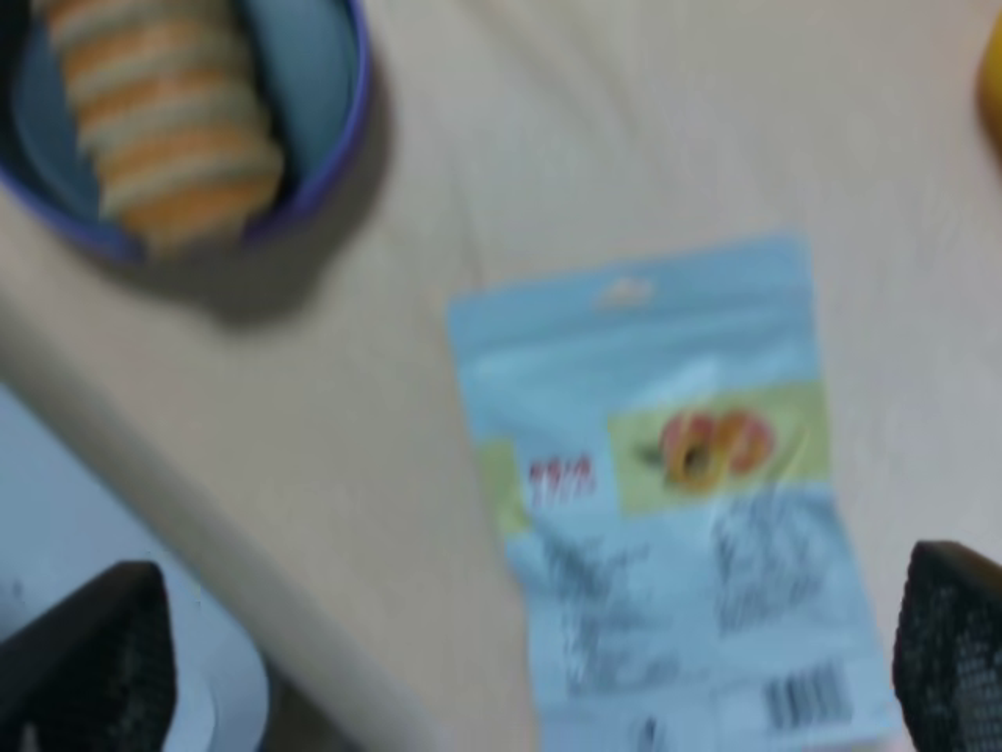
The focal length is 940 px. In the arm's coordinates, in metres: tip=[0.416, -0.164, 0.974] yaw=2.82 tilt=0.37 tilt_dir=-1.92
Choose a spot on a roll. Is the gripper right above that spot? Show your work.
Roll: pixel (158, 110)
Where the gripper would land: (501, 448)
Offset right in the picture ≈ -0.107 m
Offset up in the picture ≈ 0.111 m
Picture right, in the arm's axes = (cos(yaw), sin(yaw)) = (cos(2.82), sin(2.82)) = (-0.949, 0.316)
Picture up, in the arm's axes = (-sin(yaw), cos(yaw)) = (-0.316, -0.949)
Move = offset right × picture right + offset up × picture up = -0.107 × (-0.949, 0.316) + 0.111 × (-0.316, -0.949) = (0.066, -0.139) m
New position = tip + move = (0.416, -0.164) + (0.066, -0.139) = (0.482, -0.303) m
Distance to move = √(0.066² + (-0.139)²) = 0.154 m
Lined up (within 0.02 m)? 0.154 ≥ 0.02, so no
